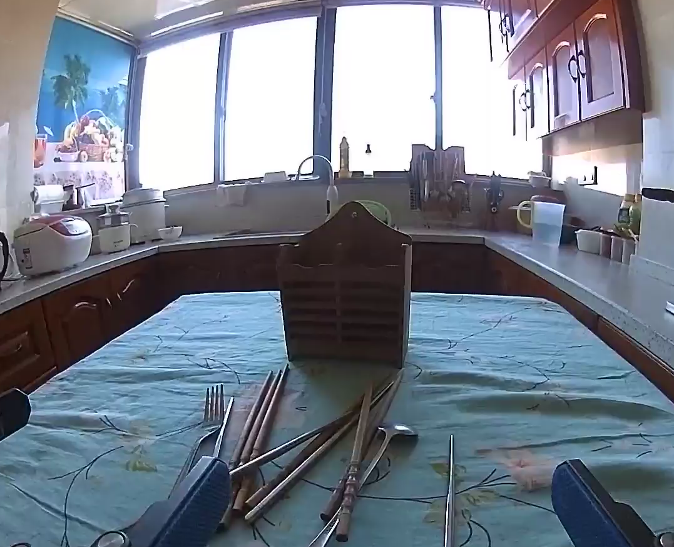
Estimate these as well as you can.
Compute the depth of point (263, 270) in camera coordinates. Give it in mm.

1589 millimetres

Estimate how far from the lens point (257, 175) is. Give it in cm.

228.3 centimetres

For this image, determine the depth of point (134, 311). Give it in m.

1.460 metres

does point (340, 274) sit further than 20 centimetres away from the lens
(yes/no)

yes

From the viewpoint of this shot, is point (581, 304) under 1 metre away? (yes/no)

yes

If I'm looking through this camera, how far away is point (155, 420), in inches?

12.7 inches

